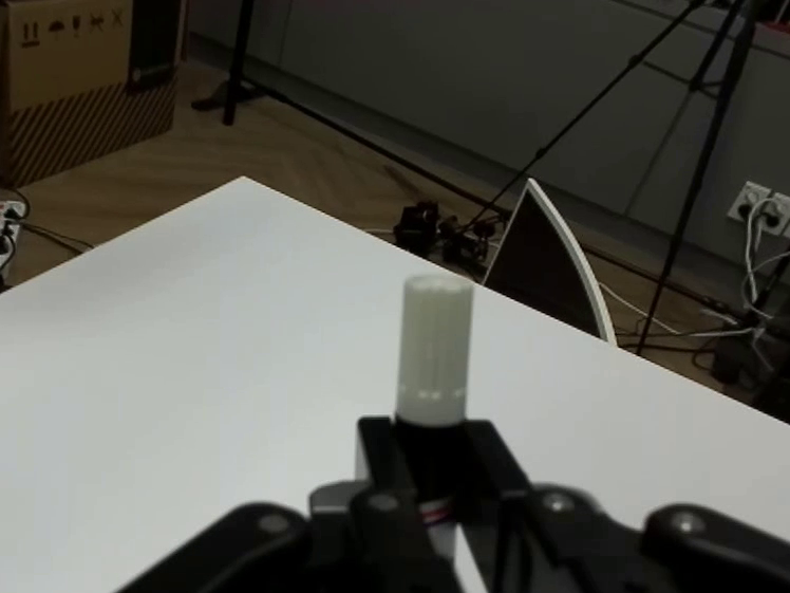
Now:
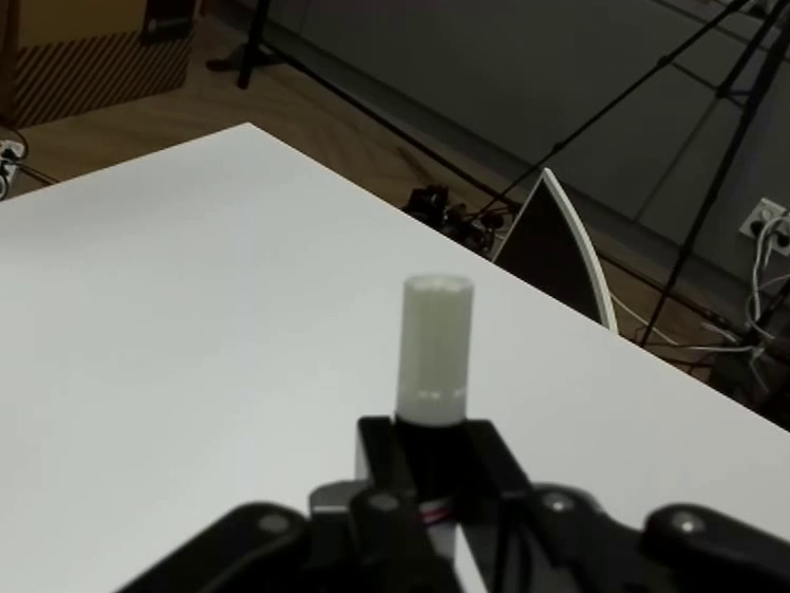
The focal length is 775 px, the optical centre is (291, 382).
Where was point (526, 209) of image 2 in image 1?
[515, 220]
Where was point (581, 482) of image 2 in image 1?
[580, 484]
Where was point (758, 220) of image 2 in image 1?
[745, 203]
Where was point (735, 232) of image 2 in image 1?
[724, 216]
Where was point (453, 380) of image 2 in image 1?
moved
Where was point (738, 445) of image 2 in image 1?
[732, 437]
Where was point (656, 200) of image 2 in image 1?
[643, 193]
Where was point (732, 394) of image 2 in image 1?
[734, 381]
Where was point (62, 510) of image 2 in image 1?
[118, 561]
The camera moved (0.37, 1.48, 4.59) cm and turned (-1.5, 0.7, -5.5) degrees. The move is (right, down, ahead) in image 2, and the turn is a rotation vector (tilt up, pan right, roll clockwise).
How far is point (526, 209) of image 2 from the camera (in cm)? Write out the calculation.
In image 1: (515, 220)
Lens distortion: small
Corrected for the turn = (515, 220) rotated by (1.5, -0.7, 5.5) degrees = (521, 221)
Disparity in y = 221 - 209 = 12 px
Pixels from centre = 221 - 382 = -161 px
Depth = (focal length · move down - pixels from centre · move ahead) / disparity = (775 · 1.48 - (-161) · 4.59) / 12 = (1147 - (-738.99)) / 12 = 1885.99 / 12 = 157.2 cm
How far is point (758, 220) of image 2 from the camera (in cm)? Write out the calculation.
In image 1: (745, 203)
Lens distortion: small
Corrected for the turn = (745, 203) rotated by (1.5, -0.7, 5.5) degrees = (751, 227)
Disparity in x = 751 - 758 = -7 px, too small to triangulate
Depth ≈ 241.2 cm
